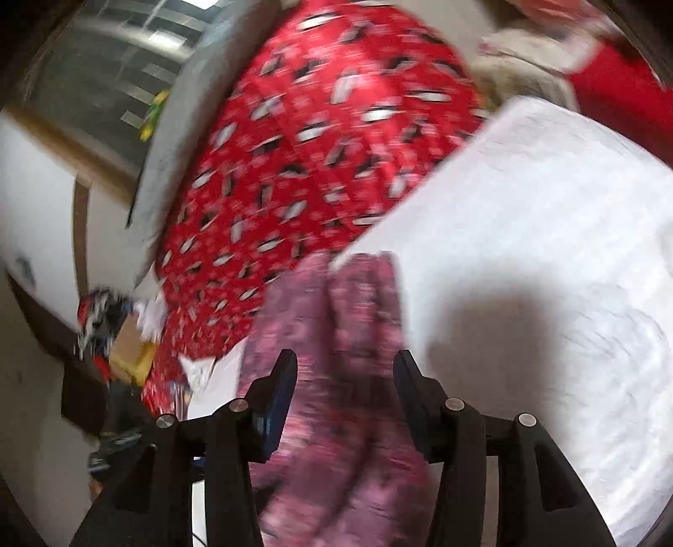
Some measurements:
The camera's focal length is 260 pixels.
Of the point at (192, 351) and the point at (513, 125), the lower depth value goes to the point at (513, 125).
The nearer to the camera, of the point at (237, 121) and the point at (484, 327), is the point at (484, 327).
The estimated depth of the point at (280, 79) from the camera is 0.26 m.
From where the picture was taken, the point at (530, 236) is about 0.14 m away.
